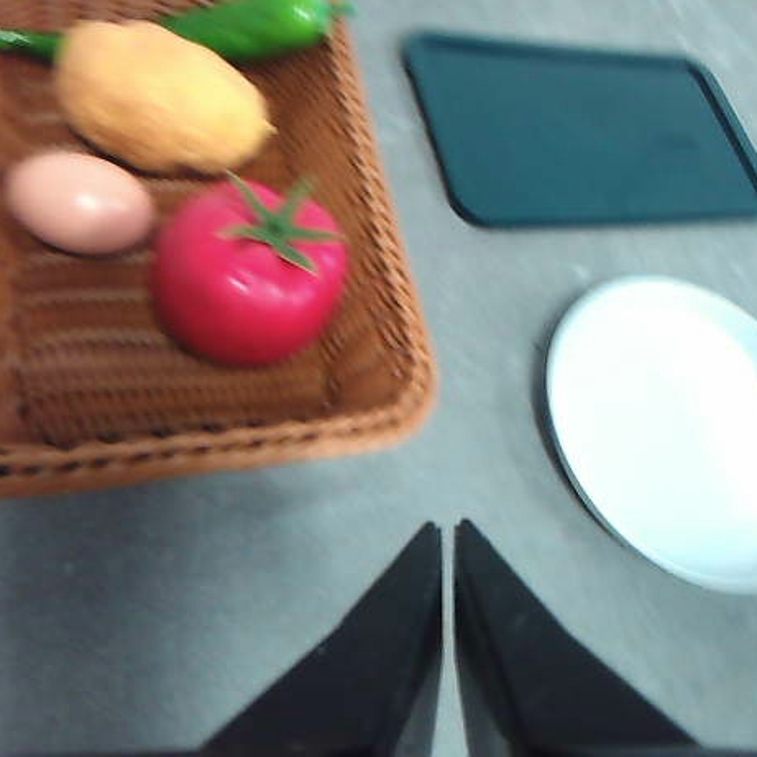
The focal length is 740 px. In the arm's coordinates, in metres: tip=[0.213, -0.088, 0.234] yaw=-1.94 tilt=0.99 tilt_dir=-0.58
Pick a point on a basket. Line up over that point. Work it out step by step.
Basket: at (55, 388)
Spot straight below the gripper: (288, 737)
Error right in the picture: about -0.116 m
Error up in the picture: about 0.127 m
Picture right, in the arm's axes = (cos(yaw), sin(yaw)) = (cos(-1.94), sin(-1.94)) = (-0.361, -0.933)
Picture up, in the arm's axes = (-sin(yaw), cos(yaw)) = (0.933, -0.361)
Move = error right * picture right + error up * picture up = -0.116 * (-0.361, -0.933) + 0.127 * (0.933, -0.361) = (0.160, 0.062) m
New position = tip + move = (0.213, -0.088) + (0.160, 0.062) = (0.373, -0.026) m
Distance to move = sqrt(0.160^2 + 0.062^2) = 0.172 m
Lined up to begin with (within 0.02 m)? 0.172 >= 0.02, so no
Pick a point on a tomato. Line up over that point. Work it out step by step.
Tomato: at (248, 268)
Spot straight below the gripper: (288, 737)
Error right in the picture: about -0.045 m
Error up in the picture: about 0.153 m
Picture right, in the arm's axes = (cos(yaw), sin(yaw)) = (cos(-1.94), sin(-1.94)) = (-0.361, -0.933)
Picture up, in the arm's axes = (-sin(yaw), cos(yaw)) = (0.933, -0.361)
Move = error right * picture right + error up * picture up = -0.045 * (-0.361, -0.933) + 0.153 * (0.933, -0.361) = (0.159, -0.013) m
New position = tip + move = (0.213, -0.088) + (0.159, -0.013) = (0.372, -0.101) m
Distance to move = sqrt(0.159^2 + (-0.013)^2) = 0.160 m
Lined up to begin with (within 0.02 m)? 0.160 >= 0.02, so no
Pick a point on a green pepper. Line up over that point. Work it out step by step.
Green pepper: at (278, 18)
Spot straight below the gripper: (288, 737)
Error right in the picture: about -0.054 m
Error up in the picture: about 0.314 m
Picture right, in the arm's axes = (cos(yaw), sin(yaw)) = (cos(-1.94), sin(-1.94)) = (-0.361, -0.933)
Picture up, in the arm's axes = (-sin(yaw), cos(yaw)) = (0.933, -0.361)
Move = error right * picture right + error up * picture up = -0.054 * (-0.361, -0.933) + 0.314 * (0.933, -0.361) = (0.312, -0.063) m
New position = tip + move = (0.213, -0.088) + (0.312, -0.063) = (0.525, -0.151) m
Distance to move = sqrt(0.312^2 + (-0.063)^2) = 0.318 m
Lined up to begin with (within 0.02 m)? 0.318 >= 0.02, so no
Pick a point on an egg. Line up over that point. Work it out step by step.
Egg: at (84, 206)
Spot straight below the gripper: (288, 737)
Error right in the picture: about -0.117 m
Error up in the picture: about 0.193 m
Picture right, in the arm's axes = (cos(yaw), sin(yaw)) = (cos(-1.94), sin(-1.94)) = (-0.361, -0.933)
Picture up, in the arm's axes = (-sin(yaw), cos(yaw)) = (0.933, -0.361)
Move = error right * picture right + error up * picture up = -0.117 * (-0.361, -0.933) + 0.193 * (0.933, -0.361) = (0.222, 0.039) m
New position = tip + move = (0.213, -0.088) + (0.222, 0.039) = (0.435, -0.049) m
Distance to move = sqrt(0.222^2 + 0.039^2) = 0.225 m
Lined up to begin with (within 0.02 m)? 0.225 >= 0.02, so no
